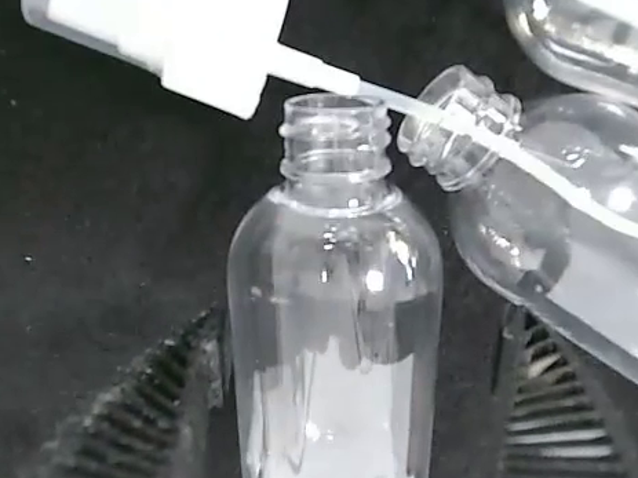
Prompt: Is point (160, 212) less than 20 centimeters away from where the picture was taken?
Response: Yep

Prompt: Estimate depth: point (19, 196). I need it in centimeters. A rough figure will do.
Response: 13 centimeters

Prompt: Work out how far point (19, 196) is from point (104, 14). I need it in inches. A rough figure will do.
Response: 2 inches

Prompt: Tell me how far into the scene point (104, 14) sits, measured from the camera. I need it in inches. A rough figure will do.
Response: 4 inches

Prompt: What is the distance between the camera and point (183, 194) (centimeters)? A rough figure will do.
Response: 14 centimeters

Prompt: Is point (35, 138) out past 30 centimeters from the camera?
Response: Nope

